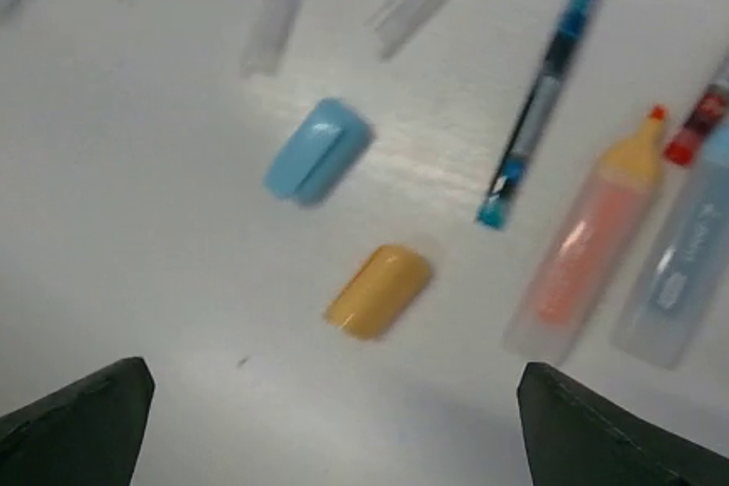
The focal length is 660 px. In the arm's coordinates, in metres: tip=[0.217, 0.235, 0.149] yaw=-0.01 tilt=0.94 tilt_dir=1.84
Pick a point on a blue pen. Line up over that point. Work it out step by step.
Blue pen: at (723, 193)
Spot straight below the gripper: (455, 346)
Gap right in the picture ≈ 0.095 m
Gap up in the picture ≈ 0.055 m
Picture right, in the arm's axes = (cos(yaw), sin(yaw)) = (cos(-0.01), sin(-0.01)) = (1.000, -0.010)
Picture up, in the arm's axes = (-sin(yaw), cos(yaw)) = (0.010, 1.000)
Move = gap right × picture right + gap up × picture up = 0.095 × (1.000, -0.010) + 0.055 × (0.010, 1.000) = (0.096, 0.054) m
Target = tip + move = (0.217, 0.235) + (0.096, 0.054) = (0.313, 0.289) m
Distance to move = √(0.096² + 0.054²) = 0.110 m
Lined up already (within 0.02 m)? 0.110 ≥ 0.02, so no
